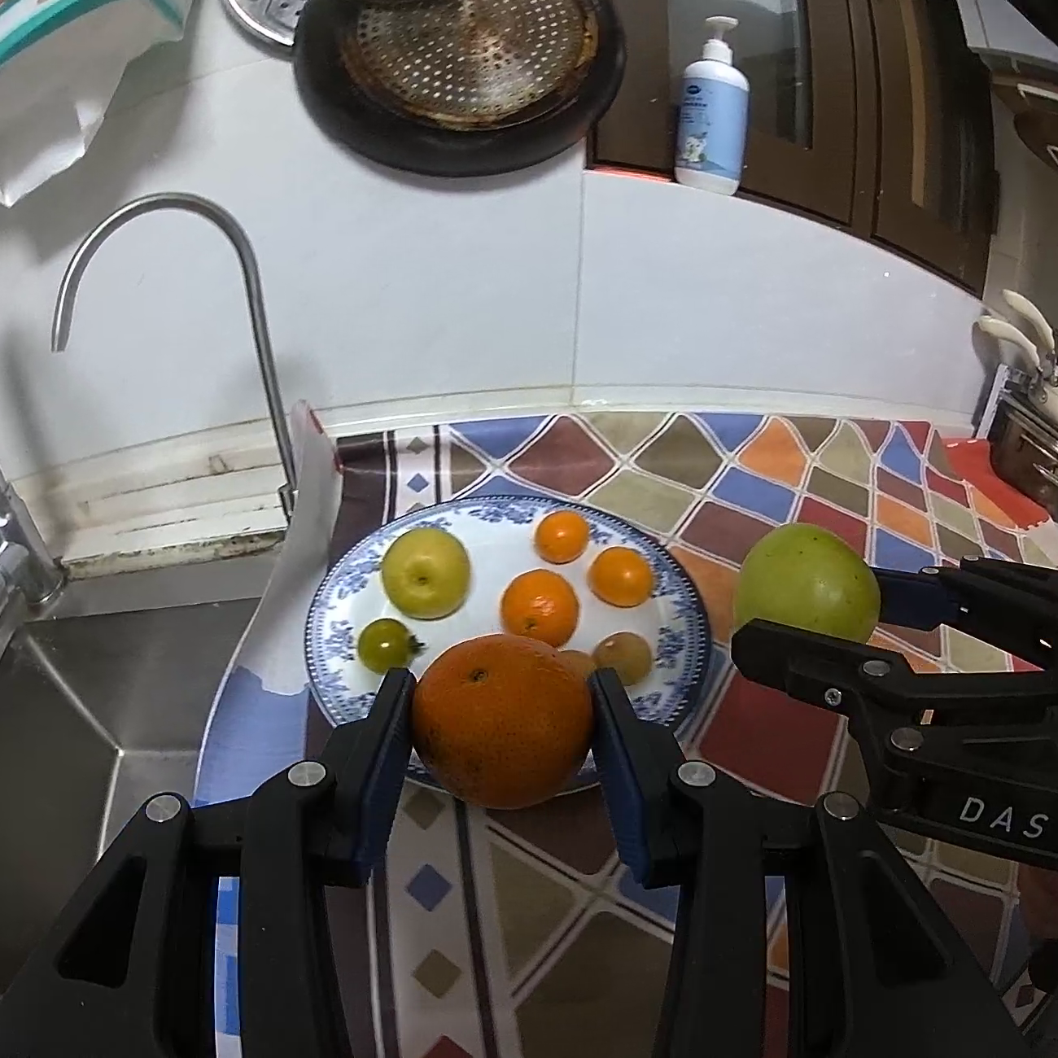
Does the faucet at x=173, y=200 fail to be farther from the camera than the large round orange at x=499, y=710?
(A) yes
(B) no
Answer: B
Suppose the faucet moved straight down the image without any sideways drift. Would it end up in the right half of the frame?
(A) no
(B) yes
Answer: A
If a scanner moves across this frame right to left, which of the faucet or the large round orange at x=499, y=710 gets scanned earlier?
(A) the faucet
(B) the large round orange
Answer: B
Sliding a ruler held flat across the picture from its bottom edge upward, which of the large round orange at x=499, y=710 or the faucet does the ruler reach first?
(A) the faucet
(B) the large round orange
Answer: B
